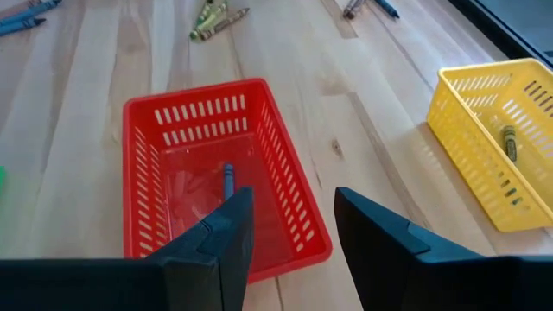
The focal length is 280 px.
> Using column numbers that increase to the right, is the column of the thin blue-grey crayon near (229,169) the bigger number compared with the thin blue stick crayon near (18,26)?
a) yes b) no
a
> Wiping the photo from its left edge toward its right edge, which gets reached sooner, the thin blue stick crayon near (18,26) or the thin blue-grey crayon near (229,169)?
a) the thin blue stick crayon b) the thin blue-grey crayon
a
